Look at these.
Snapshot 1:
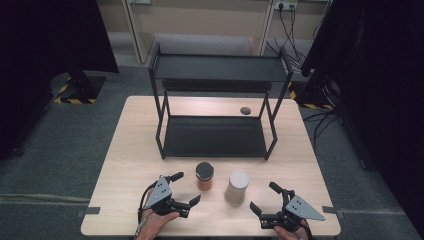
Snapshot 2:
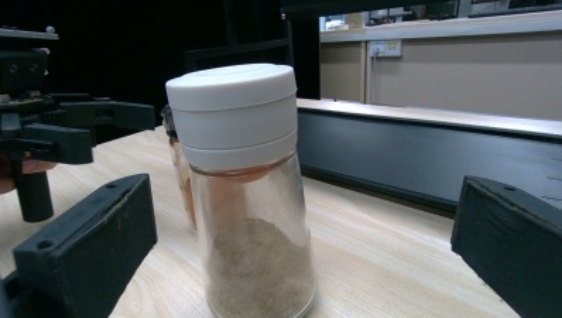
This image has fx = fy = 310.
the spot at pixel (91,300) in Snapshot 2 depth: 61 millimeters.
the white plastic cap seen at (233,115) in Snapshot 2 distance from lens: 121 millimeters.
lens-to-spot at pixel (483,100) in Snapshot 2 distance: 1476 millimeters.
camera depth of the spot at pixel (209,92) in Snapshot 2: 118 millimeters.
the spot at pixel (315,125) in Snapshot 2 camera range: 517 millimeters.
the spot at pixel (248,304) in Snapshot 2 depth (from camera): 167 millimeters.
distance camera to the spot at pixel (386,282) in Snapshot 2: 208 millimeters.
